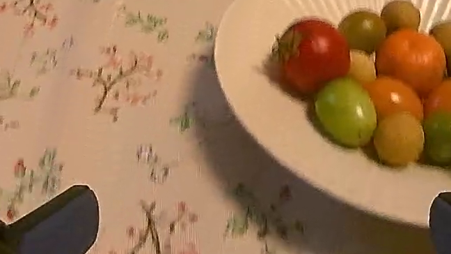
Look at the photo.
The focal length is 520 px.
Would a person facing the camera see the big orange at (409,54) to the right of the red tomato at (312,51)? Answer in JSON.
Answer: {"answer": "no"}
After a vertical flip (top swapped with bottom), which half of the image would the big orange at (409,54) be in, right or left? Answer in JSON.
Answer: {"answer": "right"}
